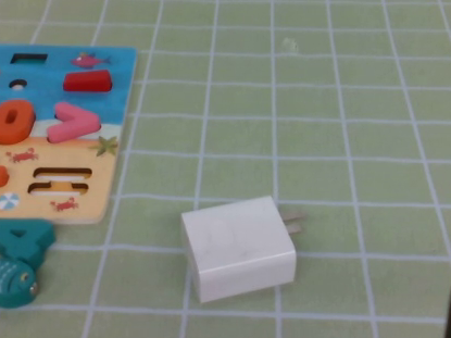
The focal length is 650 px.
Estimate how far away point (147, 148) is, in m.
0.44
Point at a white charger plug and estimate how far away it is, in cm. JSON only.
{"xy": [239, 249], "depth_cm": 34.1}
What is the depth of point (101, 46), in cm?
52.9
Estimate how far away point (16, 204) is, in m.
0.40
